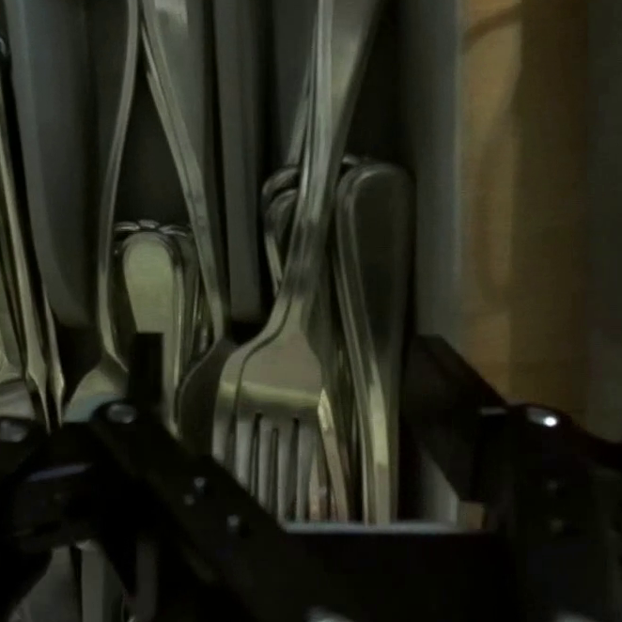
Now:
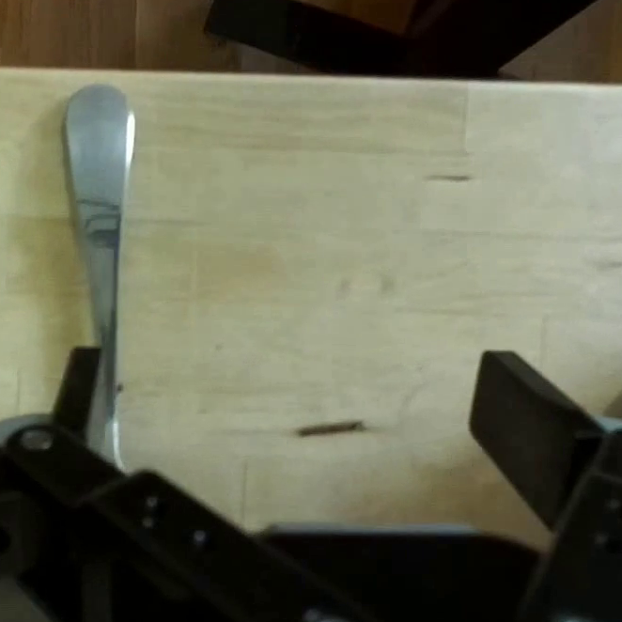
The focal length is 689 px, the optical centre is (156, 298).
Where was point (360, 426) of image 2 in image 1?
out of view
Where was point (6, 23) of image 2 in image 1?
out of view
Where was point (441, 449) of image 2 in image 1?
out of view
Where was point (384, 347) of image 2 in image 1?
out of view
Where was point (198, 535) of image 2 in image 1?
on the gripper
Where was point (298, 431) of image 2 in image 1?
out of view
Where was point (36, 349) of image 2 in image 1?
out of view
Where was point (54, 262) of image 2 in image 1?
out of view
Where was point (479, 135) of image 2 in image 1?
out of view
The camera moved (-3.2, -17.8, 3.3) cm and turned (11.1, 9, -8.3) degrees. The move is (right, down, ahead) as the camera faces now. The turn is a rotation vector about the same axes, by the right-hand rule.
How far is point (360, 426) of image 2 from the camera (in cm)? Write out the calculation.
Same point in image 1: out of view, so can't triangulate
Estimated depth ≈ 20.8 cm
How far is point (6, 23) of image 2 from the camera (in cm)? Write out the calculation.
Same point in image 1: out of view, so can't triangulate
Estimated depth ≈ 112.5 cm
